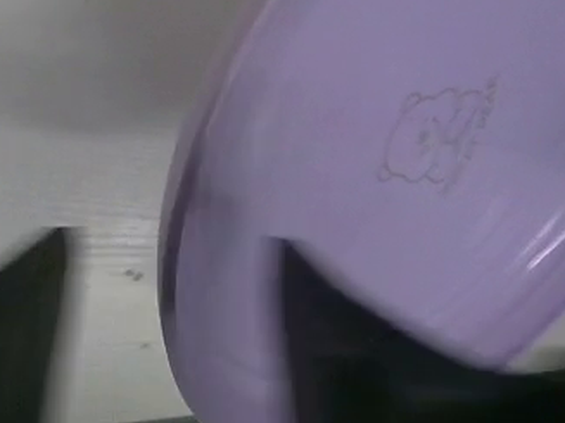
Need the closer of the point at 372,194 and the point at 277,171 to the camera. The point at 277,171.
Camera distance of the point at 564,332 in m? 0.554 meters.
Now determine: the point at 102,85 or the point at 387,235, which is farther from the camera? The point at 102,85.
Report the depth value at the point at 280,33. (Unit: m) 0.144 meters.
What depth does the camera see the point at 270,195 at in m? 0.173 meters.
